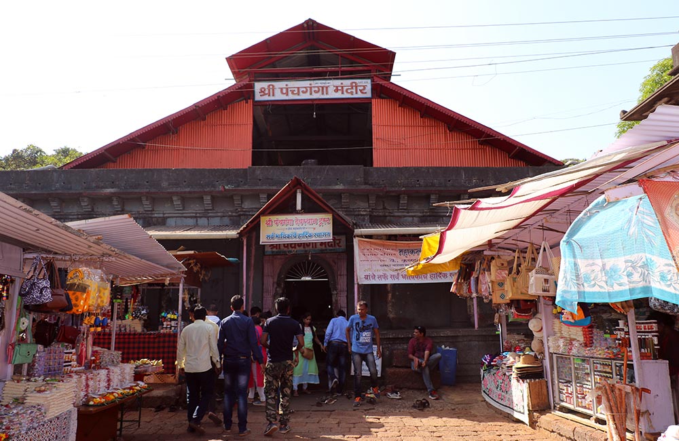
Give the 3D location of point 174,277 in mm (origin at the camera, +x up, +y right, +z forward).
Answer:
(-1059, -3039, 9312)

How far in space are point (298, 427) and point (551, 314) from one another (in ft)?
13.2

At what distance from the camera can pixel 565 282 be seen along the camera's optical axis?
4.41 meters

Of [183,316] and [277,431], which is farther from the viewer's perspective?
[183,316]

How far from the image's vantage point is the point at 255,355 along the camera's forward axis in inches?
271

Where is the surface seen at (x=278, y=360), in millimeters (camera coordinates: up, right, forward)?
(-1904, -834, 6852)

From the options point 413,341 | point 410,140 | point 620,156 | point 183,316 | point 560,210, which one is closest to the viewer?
point 620,156

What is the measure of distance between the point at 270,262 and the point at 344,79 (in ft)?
21.1

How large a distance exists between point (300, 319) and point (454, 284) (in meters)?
6.26

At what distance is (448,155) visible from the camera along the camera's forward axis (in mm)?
15602

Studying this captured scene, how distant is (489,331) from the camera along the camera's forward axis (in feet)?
40.5

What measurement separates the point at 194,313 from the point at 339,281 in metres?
6.00

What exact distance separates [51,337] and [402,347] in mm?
7732

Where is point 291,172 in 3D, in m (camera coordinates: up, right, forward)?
(1.31, -1.31, 13.83)

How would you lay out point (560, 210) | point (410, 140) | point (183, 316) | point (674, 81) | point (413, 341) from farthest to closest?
point (410, 140) > point (183, 316) > point (413, 341) > point (674, 81) > point (560, 210)

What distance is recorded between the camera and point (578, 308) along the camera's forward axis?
18.2ft

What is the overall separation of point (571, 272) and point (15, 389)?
579 centimetres

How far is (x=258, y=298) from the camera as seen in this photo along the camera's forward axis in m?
12.8

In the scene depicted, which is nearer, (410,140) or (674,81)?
(674,81)

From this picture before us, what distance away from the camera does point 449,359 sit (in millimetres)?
11492

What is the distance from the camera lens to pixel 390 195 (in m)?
13.7

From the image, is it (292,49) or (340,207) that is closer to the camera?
(340,207)

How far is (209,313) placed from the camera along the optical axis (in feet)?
31.0
